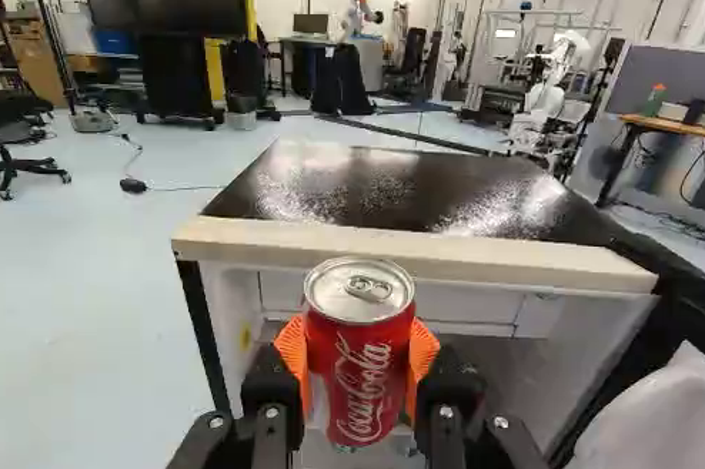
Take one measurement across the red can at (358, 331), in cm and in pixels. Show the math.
Physical span ≈ 11.1 cm
Opposite edges: (358, 258), (358, 446)
Span in pixels = 446 - 258 = 188 px
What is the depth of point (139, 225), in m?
1.944
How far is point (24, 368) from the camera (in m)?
1.075
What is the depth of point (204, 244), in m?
0.298
